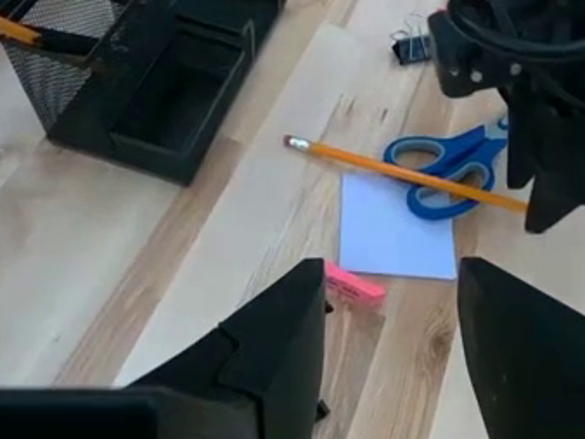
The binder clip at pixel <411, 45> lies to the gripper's right.
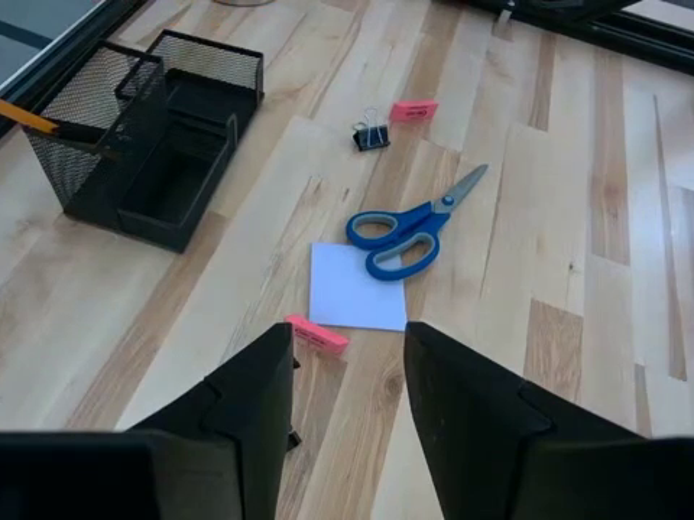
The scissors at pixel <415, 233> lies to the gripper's right.
